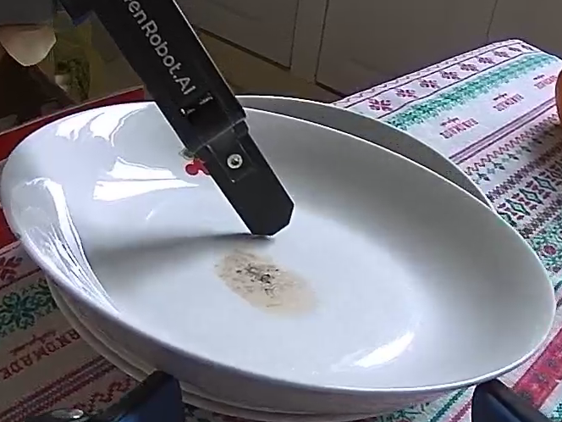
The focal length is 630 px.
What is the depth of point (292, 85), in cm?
148.5
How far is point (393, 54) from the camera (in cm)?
127.4
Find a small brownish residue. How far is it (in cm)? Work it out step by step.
Pixel: (262, 282)
Edge pixels: (220, 260), (311, 308)
Apparent span = √((311 − 220)² + (308 − 260)²) = 103 px
True span ≈ 3.2 cm
Depth = focal length × true span / apparent span = 630 × 3.2 / 103 = 19.6 cm
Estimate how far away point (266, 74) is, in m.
1.524
